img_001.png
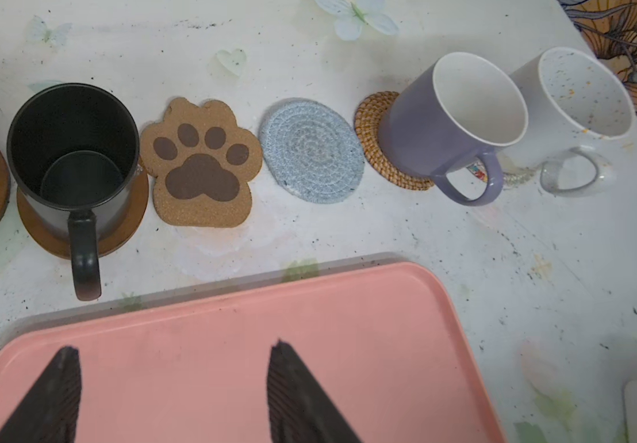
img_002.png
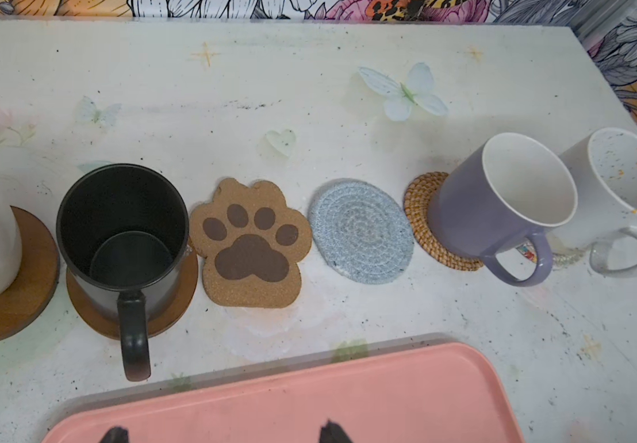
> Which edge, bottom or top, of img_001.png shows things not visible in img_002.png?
bottom
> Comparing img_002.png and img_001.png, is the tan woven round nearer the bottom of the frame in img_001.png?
no
